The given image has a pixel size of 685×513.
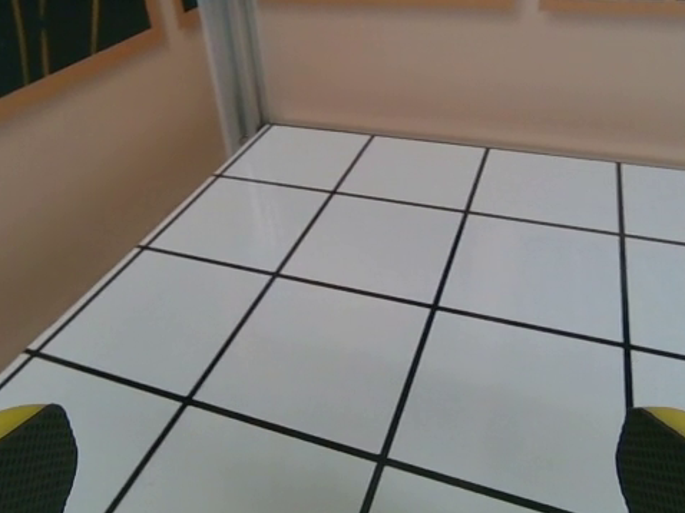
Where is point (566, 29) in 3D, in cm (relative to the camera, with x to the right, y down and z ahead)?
(17.3, -17.6, 42.9)

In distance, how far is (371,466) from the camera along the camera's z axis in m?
0.247

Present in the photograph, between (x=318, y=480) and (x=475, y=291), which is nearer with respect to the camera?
(x=318, y=480)

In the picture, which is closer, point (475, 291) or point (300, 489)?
point (300, 489)

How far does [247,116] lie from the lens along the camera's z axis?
553 millimetres

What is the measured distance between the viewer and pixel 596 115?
458mm

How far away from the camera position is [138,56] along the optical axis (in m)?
0.422

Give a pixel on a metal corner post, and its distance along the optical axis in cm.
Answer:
(225,9), 49.2 cm

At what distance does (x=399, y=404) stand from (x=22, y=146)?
10.57 inches

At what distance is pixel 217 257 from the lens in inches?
14.59

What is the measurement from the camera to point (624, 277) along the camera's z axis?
333 mm

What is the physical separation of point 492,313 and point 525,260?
0.054m

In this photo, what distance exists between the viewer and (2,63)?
1.052 feet

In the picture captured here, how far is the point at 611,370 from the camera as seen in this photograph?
280 millimetres

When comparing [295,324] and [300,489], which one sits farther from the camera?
[295,324]

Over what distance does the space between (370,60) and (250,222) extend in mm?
202

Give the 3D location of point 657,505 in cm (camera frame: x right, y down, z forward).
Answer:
(4.6, 3.7, 8.5)

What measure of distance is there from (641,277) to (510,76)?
0.697 ft
